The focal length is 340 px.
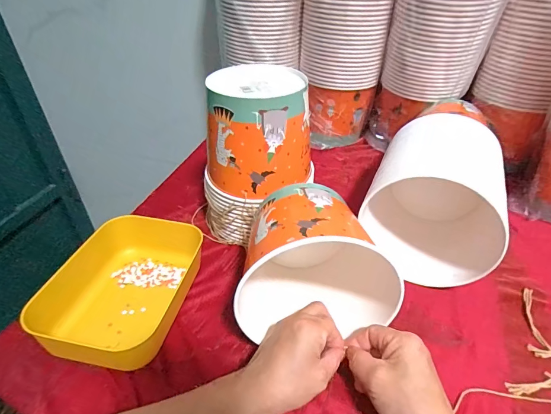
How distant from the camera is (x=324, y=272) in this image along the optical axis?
0.449 m

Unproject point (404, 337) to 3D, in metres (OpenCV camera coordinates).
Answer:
(0.120, 0.121, 0.315)

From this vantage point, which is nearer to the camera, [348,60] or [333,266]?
[333,266]

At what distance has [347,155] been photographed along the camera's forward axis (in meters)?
0.727

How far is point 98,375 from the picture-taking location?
34.2 cm

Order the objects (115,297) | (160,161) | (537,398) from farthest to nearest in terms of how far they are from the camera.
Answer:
(160,161)
(115,297)
(537,398)

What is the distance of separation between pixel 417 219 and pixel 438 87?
10.09 inches

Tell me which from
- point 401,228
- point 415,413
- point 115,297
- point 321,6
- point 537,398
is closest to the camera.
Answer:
point 415,413

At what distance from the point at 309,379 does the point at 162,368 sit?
0.161 meters

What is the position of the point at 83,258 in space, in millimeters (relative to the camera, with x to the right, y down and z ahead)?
(-240, 65, 422)

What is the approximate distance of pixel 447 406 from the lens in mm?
282

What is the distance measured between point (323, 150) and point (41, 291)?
1.830 ft

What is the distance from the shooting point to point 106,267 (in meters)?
0.458

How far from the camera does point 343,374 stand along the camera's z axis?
1.174 ft

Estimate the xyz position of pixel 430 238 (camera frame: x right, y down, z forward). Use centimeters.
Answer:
(24.4, 5.0, 53.2)

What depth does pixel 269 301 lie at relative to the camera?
15.47 inches

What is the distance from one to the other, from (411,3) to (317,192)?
1.322 ft

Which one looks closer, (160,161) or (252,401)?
(252,401)

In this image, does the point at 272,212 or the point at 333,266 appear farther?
the point at 333,266

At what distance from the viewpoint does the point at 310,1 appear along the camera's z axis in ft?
2.079

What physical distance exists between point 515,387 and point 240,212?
36.8 centimetres

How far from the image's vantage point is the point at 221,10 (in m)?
0.657

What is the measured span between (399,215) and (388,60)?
313mm
